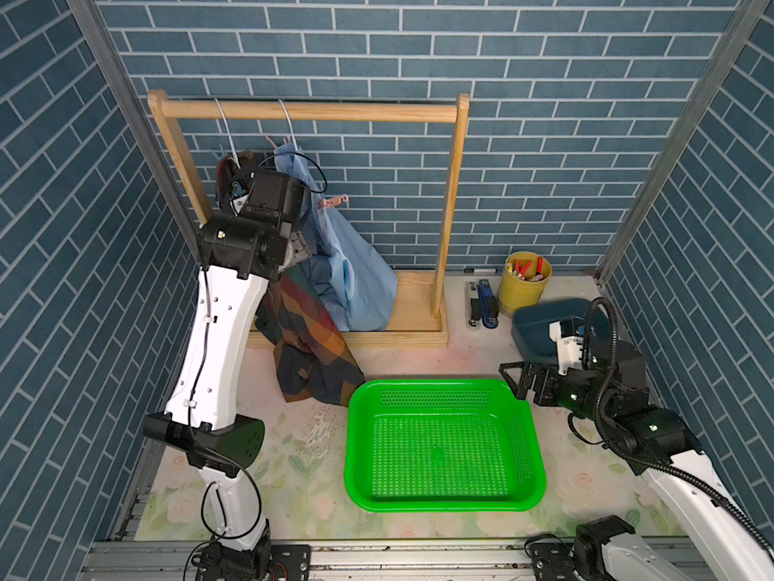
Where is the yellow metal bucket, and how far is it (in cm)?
(526, 272), 109.1 cm
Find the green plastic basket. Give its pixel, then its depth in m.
(413, 446), 0.899 m
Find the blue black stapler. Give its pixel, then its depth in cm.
(488, 301), 113.0 cm
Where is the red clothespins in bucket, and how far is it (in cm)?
(523, 272), 108.5 cm
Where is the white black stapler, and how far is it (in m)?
(475, 302), 1.126 m
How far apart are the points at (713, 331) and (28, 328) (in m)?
1.246
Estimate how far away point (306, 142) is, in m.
0.954
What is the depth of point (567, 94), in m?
0.872
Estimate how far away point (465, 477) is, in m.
0.861
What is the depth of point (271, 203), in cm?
51.6
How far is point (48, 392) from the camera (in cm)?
67.4
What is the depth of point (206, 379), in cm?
45.4
